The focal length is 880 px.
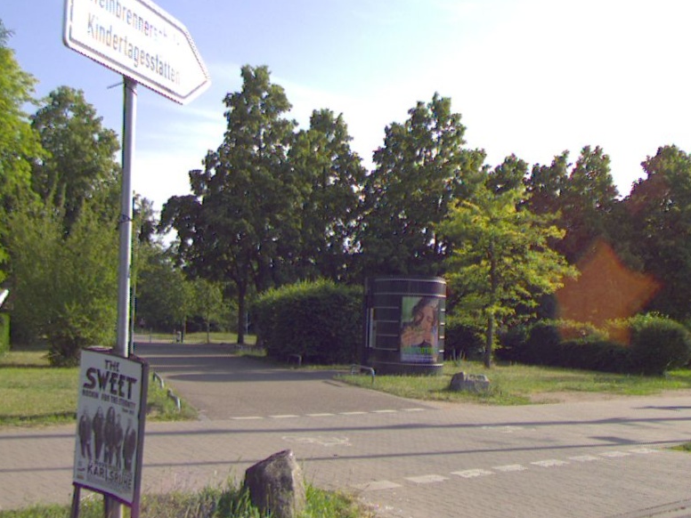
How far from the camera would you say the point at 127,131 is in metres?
5.56

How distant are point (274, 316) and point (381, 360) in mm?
6637

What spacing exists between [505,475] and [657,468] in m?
2.18

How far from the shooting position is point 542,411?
1500 centimetres

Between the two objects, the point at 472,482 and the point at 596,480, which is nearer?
the point at 472,482

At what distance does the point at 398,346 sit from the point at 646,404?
7.90 m

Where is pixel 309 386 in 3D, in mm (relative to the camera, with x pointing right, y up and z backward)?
(-781, -2656, -18985)

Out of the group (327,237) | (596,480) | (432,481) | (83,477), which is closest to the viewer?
(83,477)

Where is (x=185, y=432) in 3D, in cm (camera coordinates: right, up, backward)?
(-192, -199, -1039)

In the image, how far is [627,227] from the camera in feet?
166

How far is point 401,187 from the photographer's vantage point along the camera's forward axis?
48748 mm

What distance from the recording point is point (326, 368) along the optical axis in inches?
1031

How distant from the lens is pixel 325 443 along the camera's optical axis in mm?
10207

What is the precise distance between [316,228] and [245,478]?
38972 mm

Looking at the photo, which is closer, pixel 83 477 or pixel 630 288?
pixel 83 477

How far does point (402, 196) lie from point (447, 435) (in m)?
36.9

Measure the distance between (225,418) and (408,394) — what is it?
20.1ft

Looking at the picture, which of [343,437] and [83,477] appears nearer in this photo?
[83,477]

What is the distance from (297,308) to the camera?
28.4 m

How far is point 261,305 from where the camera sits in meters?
34.0

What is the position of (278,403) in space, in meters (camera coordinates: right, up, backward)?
(-1.13, -2.32, -14.58)

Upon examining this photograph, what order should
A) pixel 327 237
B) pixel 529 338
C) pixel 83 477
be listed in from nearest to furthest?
pixel 83 477 < pixel 529 338 < pixel 327 237

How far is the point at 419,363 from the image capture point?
78.0ft
